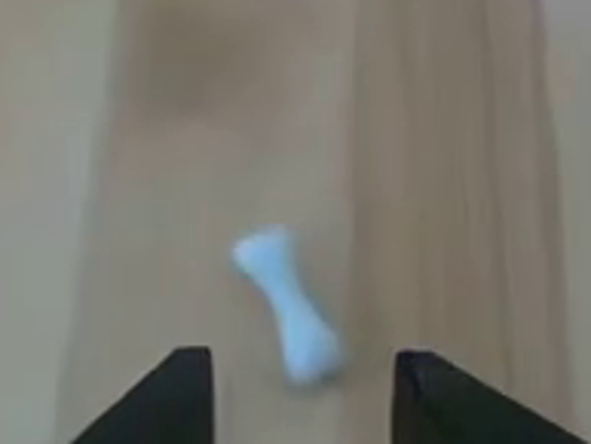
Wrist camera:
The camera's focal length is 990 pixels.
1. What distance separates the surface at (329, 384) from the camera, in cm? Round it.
approximately 15 centimeters
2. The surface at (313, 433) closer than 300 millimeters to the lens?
yes
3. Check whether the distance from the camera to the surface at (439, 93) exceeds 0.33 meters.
no
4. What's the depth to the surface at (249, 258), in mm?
approximately 160 millimeters
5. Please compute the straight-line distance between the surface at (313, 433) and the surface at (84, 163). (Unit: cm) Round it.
approximately 6 centimeters
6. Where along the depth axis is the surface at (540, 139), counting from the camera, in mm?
approximately 170 millimeters
